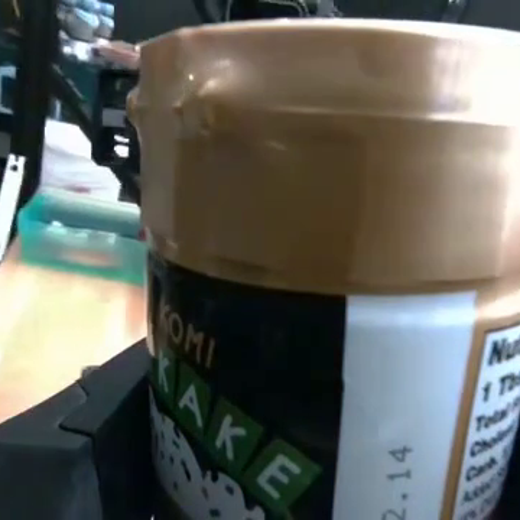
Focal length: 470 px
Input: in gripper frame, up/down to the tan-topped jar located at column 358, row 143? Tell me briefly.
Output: Around 2.0 inches up, I think.
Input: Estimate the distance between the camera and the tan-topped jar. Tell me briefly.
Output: I'd estimate 2.0 inches.
